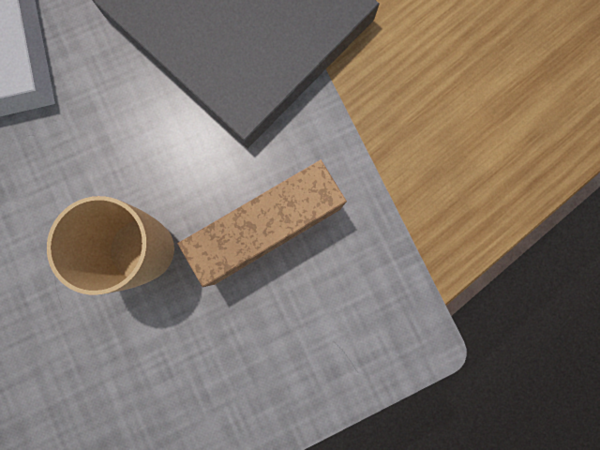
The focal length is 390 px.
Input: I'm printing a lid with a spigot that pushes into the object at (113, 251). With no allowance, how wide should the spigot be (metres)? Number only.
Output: 0.05
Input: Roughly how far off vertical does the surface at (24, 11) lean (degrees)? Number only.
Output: 1
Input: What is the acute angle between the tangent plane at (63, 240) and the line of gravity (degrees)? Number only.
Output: 1
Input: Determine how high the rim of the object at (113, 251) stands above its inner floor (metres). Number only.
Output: 0.07
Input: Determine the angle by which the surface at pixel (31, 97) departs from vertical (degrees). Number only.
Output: 0
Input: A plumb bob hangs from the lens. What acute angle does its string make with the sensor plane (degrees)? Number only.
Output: 84
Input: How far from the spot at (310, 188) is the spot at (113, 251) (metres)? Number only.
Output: 0.16
